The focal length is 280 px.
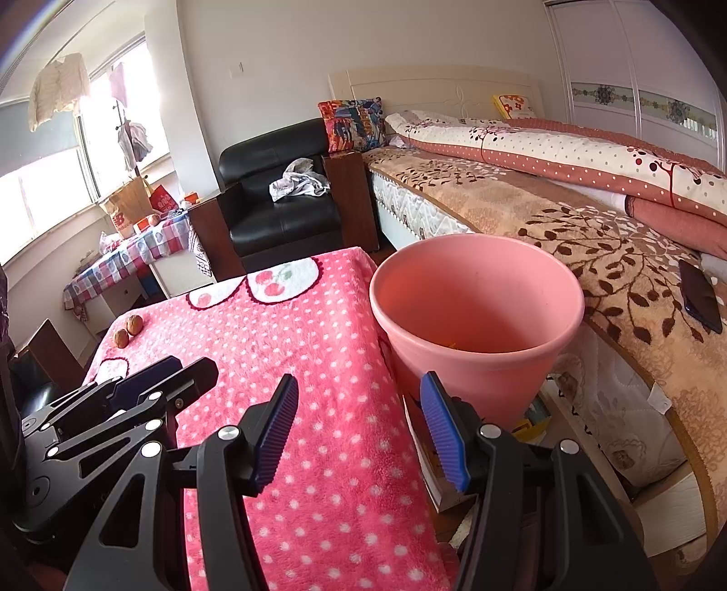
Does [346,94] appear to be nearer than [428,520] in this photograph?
No

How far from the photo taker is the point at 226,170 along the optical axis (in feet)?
4.946

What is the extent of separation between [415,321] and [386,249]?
3.682ft

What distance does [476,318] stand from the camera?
39.5 centimetres

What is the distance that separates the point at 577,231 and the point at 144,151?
89.63 inches

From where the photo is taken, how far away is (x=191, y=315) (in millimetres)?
387

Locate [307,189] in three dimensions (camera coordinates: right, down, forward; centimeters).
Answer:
(-27.7, -61.8, 134.3)

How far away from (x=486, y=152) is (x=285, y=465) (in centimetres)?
90.2

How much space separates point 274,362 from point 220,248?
1.235 m

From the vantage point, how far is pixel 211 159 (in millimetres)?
1569

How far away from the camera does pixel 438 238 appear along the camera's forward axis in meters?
0.349

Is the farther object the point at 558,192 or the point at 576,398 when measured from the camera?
the point at 558,192

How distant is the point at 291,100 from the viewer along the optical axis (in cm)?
146.0

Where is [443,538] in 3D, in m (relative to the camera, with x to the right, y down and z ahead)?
(0.171, 0.476, 0.419)

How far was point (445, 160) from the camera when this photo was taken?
2.856 ft

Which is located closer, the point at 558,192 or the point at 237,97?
the point at 558,192

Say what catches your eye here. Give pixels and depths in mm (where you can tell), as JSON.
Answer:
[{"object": "pink bucket", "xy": [559, 336], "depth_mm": 176}, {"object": "dark phone", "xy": [702, 295]}]

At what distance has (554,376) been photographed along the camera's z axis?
366mm
